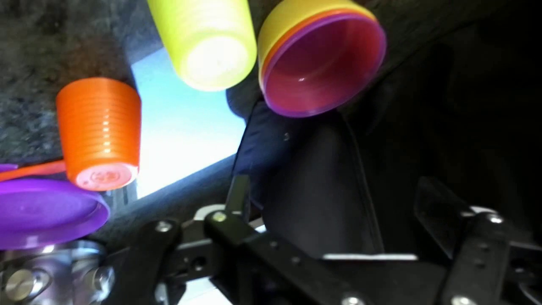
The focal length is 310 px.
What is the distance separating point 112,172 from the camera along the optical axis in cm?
28.0

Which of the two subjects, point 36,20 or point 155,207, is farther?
point 155,207

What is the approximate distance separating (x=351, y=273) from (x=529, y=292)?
7.5 centimetres

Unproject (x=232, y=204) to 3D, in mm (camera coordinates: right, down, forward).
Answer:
(-17, 21, 128)

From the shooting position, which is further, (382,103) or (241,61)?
(382,103)

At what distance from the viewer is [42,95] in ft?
0.950

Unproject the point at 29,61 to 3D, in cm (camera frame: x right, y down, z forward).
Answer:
(-20.2, -7.6, 25.8)

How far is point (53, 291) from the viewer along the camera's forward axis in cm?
50.5

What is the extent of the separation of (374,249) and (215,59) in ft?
1.046

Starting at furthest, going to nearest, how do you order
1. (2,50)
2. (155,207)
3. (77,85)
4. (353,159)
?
1. (155,207)
2. (353,159)
3. (77,85)
4. (2,50)

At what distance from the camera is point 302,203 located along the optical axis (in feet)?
1.405

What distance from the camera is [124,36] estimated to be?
26.7 cm

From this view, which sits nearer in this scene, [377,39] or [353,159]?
[377,39]

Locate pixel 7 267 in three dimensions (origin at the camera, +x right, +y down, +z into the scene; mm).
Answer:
(-439, 188, 515)

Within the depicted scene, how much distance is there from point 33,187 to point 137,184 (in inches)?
5.36

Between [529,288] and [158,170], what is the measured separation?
0.443 meters

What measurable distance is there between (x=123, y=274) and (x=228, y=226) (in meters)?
0.036

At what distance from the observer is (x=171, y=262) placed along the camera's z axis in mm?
100

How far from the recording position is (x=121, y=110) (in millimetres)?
288

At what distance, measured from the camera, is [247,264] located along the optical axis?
0.092 meters

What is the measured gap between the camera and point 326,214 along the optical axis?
421 mm

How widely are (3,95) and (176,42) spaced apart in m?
0.194

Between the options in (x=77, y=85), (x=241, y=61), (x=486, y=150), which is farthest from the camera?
(x=486, y=150)
